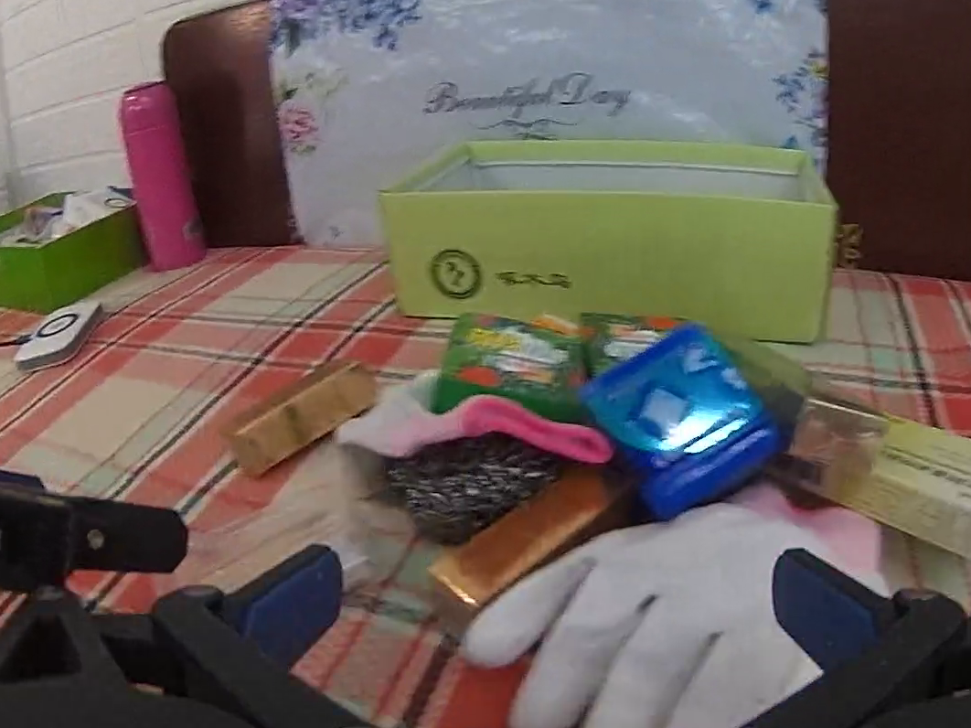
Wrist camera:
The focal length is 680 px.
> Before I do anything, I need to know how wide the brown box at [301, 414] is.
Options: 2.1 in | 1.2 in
1.2 in
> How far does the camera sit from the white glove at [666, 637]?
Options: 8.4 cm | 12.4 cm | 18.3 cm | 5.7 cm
18.3 cm
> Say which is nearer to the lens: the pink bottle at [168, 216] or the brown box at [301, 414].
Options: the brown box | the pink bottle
the brown box
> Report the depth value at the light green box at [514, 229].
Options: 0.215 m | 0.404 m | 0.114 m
0.404 m
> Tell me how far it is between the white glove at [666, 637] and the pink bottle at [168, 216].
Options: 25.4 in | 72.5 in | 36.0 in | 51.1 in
25.4 in
